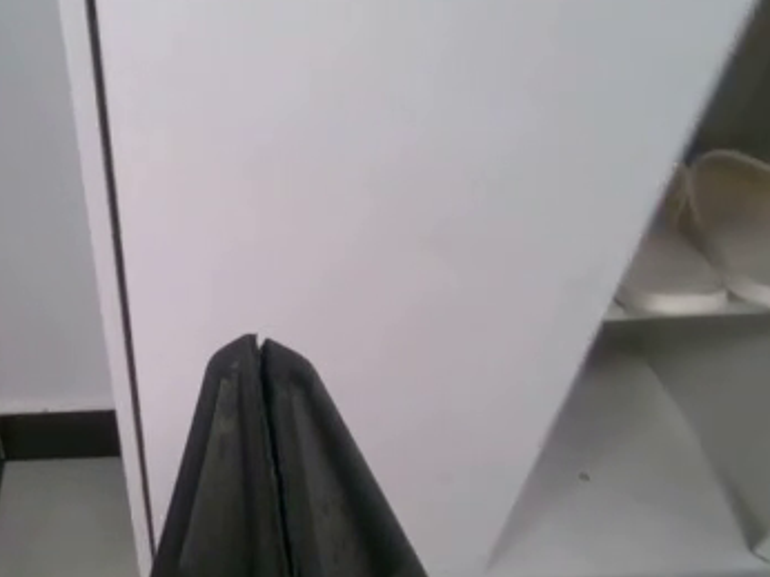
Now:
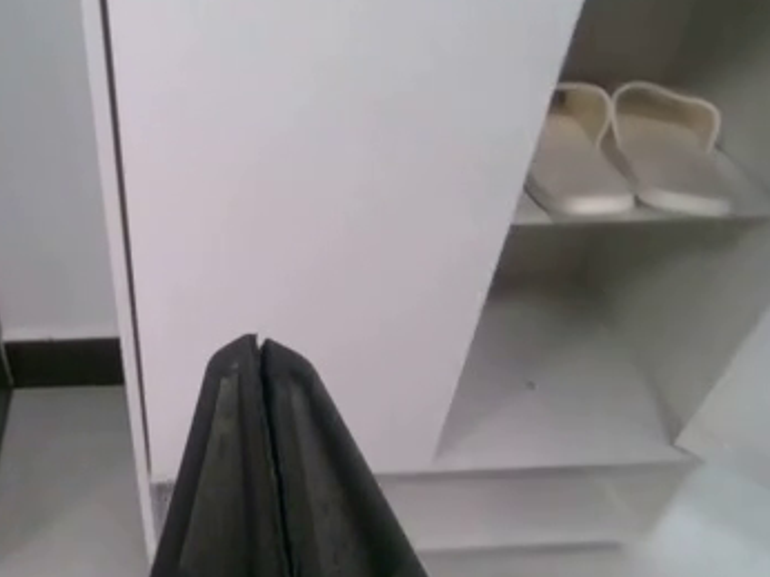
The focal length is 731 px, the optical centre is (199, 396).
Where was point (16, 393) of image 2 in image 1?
[8, 466]
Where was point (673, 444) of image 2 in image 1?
[753, 552]
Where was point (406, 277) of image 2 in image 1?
[465, 397]
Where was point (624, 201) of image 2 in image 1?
[716, 298]
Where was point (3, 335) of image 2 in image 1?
out of view
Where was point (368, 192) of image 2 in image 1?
[426, 310]
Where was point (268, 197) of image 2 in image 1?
[305, 317]
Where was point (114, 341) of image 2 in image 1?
[110, 413]
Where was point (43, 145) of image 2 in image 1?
[34, 209]
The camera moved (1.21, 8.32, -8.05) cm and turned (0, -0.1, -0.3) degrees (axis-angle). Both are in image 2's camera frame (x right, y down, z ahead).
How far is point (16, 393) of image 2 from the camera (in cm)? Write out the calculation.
In image 1: (8, 466)
Lens distortion: small
Corrected for the turn = (8, 466) rotated by (0, 0.1, 0.3) degrees = (9, 465)
Shift in y = 465 - 393 = 72 px
Pixels from centre = 465 - 396 = 69 px
Depth = (focal length × move down - pixels from centre × move ahead) / shift = (731 × 8.32 - 69 × (-8.05)) / 72 = (6081.92 - (-555.45)) / 72 = 6637.37 / 72 = 92.2 cm
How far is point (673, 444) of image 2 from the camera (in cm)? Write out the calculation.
In image 1: (753, 552)
Lens distortion: too large to triangulate
Depth ≈ 65.9 cm
